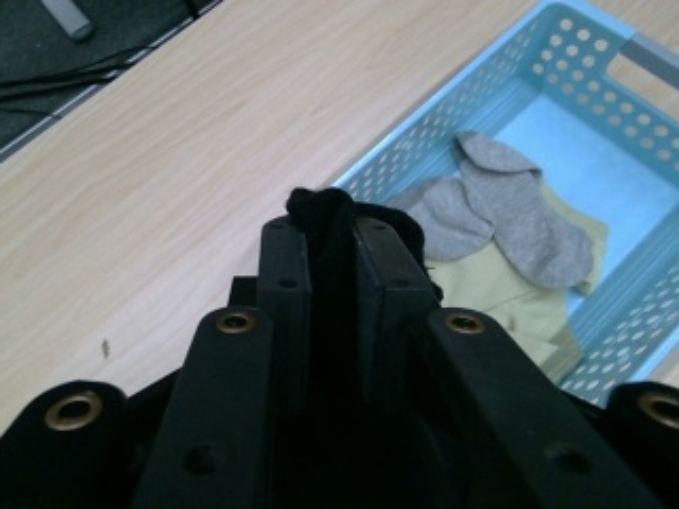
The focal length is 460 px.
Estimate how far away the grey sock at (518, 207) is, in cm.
35.8
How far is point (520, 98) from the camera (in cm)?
40.9
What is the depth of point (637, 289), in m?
0.350
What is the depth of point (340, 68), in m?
0.441
